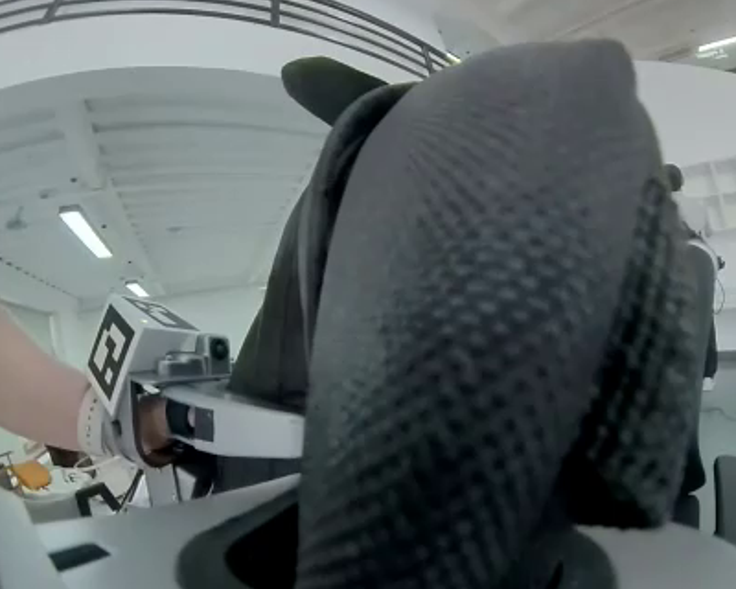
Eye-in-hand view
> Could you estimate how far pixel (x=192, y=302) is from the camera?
The camera is 4.62 meters from pixel (x=192, y=302).
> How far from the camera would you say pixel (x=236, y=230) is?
Depth: 3.33 meters.
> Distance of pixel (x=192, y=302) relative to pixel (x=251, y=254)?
Looks like 1.65 meters.
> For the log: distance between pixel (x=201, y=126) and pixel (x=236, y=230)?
Around 1.78 meters, point to point.
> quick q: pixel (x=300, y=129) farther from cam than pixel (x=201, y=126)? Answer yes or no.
yes
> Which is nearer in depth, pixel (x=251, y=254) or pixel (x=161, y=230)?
Pixel (x=161, y=230) is the nearer one.
